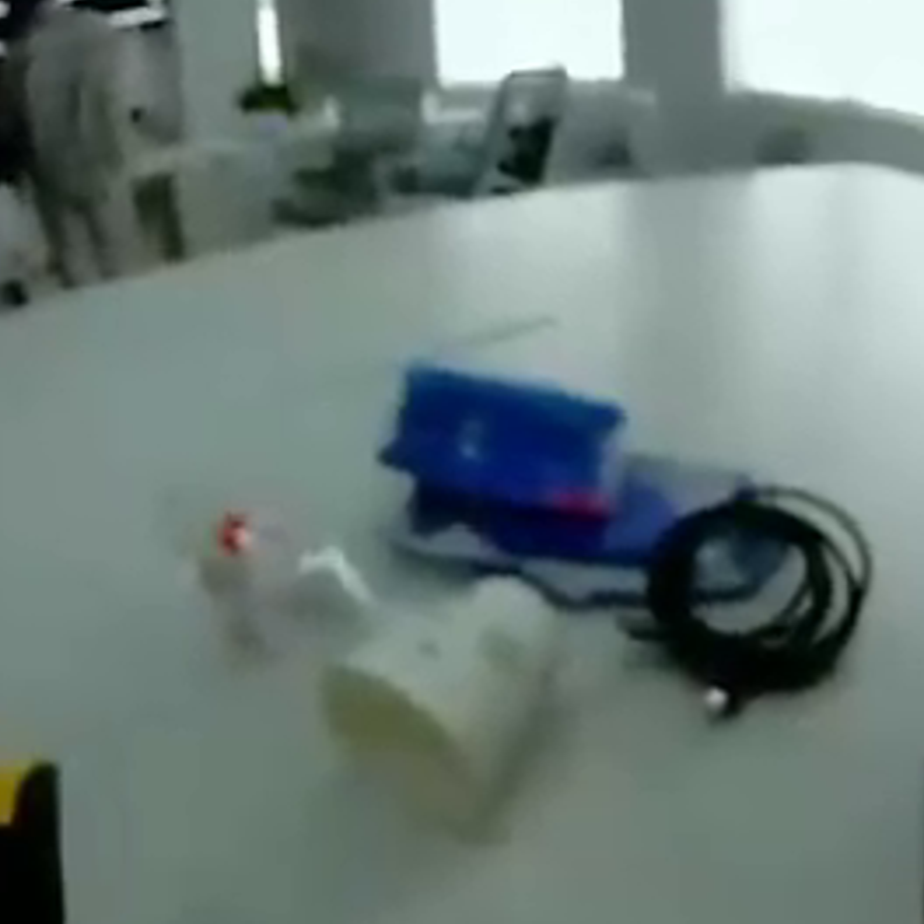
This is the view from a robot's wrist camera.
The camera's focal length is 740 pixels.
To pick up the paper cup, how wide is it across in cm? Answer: 6.7 cm
